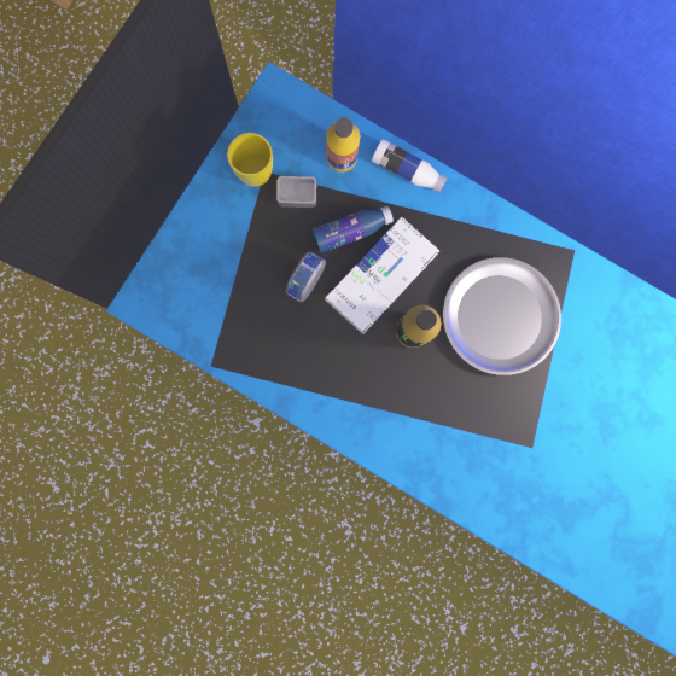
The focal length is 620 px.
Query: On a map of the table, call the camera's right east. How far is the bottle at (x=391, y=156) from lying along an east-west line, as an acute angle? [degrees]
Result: ~29 deg.
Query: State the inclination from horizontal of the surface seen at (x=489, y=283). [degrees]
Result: ~1 deg.
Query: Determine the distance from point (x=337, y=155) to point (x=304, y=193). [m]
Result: ~0.10 m.
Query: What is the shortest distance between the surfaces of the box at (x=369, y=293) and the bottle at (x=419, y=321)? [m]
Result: ~0.03 m.
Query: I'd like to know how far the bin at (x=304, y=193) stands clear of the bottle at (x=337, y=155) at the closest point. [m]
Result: ~0.04 m.
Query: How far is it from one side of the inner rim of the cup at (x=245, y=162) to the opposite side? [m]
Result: ~0.07 m.
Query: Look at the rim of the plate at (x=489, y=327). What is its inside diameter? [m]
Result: ~0.20 m.
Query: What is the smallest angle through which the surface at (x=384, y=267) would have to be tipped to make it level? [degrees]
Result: ~0 deg.
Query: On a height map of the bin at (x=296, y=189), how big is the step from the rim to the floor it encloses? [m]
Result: ~0.02 m.
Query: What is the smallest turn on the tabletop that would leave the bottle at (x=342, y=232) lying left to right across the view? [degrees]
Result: ~21 deg.
